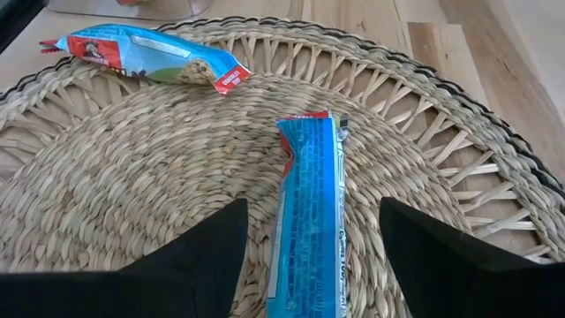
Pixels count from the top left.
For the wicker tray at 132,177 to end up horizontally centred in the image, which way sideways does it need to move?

right

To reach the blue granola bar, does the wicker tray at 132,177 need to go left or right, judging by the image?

right

